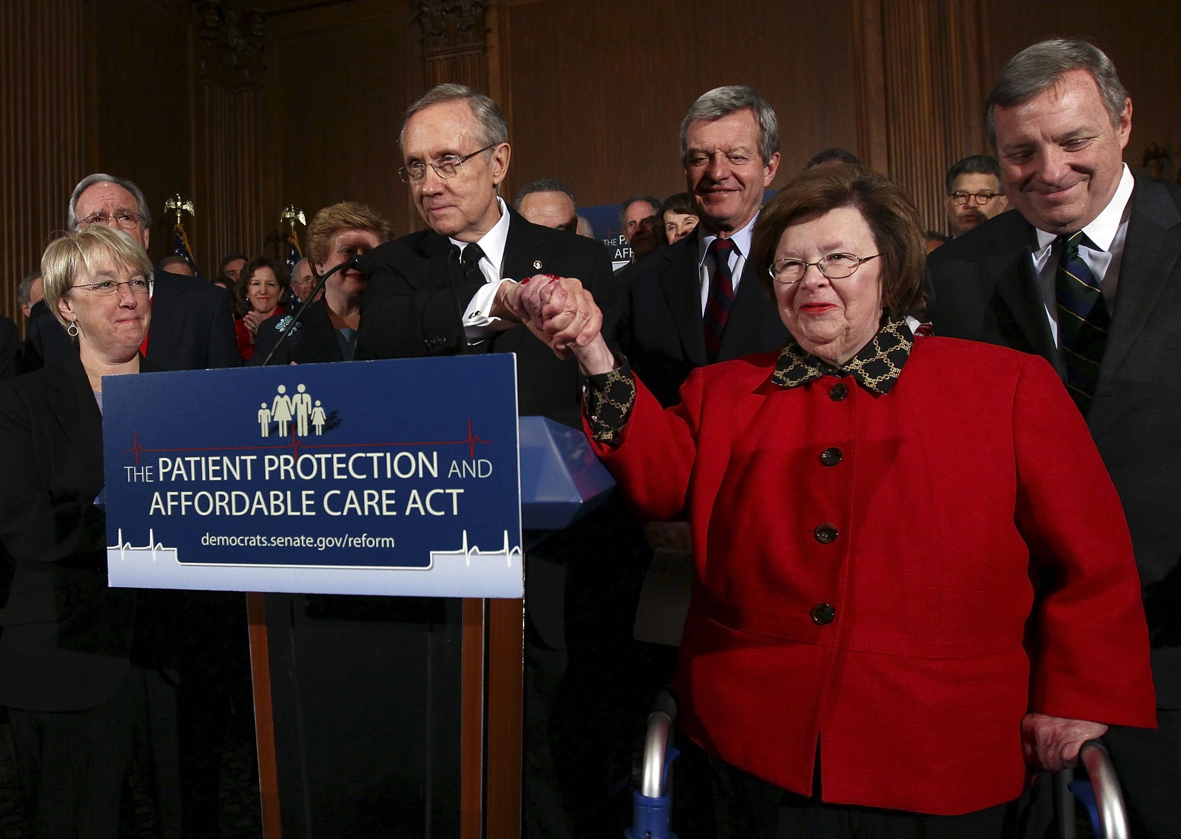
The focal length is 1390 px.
Q: The red blazer located at [893, 574] — how wide is it in reality?
A. 2.4 feet
B. 4.9 feet
A: A
Q: Report the point-to-point distance between the shirt cuff located at [610, 402] and the red blazer located at [893, 574].
A. 0.2 feet
B. 0.9 feet
C. 1.7 feet
D. 0.4 feet
A: C
Q: In the real world, how long is the shirt cuff located at [610, 402]?
A. 0.7 feet
B. 0.5 feet
A: B
Q: Which is the closer of the two, the red blazer located at [893, 574] or the background man in suit located at [722, 236]?
A. the red blazer
B. the background man in suit
A: A
